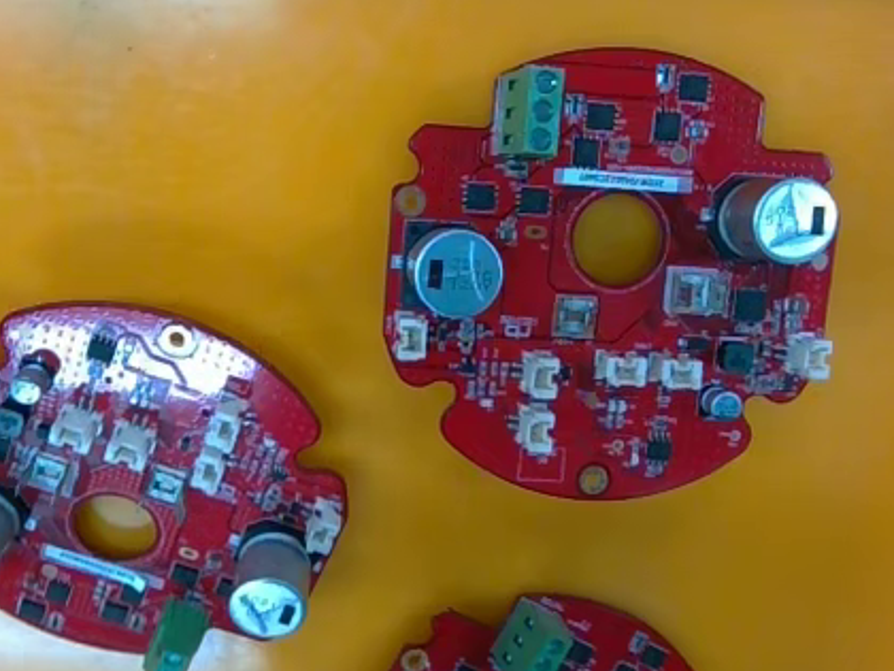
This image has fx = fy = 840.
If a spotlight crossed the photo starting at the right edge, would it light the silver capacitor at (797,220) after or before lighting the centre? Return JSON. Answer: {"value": "before"}
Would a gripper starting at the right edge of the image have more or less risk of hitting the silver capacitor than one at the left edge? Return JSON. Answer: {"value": "more"}
